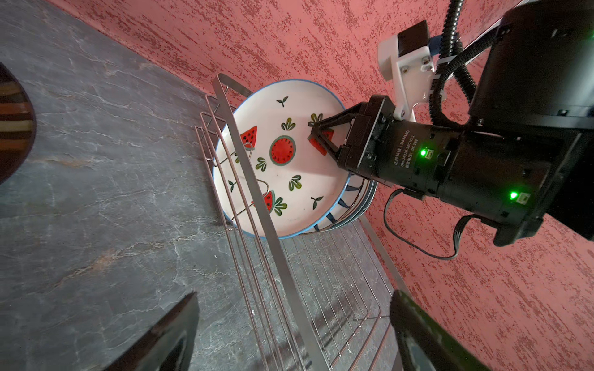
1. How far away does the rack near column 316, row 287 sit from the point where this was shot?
0.378 m
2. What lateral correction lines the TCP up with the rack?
right by 0.043 m
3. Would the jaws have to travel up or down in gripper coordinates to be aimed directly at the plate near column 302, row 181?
down
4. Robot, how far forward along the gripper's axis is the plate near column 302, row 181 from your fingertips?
0.187 m
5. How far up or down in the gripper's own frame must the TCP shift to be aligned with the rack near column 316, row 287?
down by 0.238 m
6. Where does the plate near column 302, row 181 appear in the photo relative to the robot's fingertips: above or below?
above
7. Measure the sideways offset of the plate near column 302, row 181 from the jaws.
right by 0.013 m
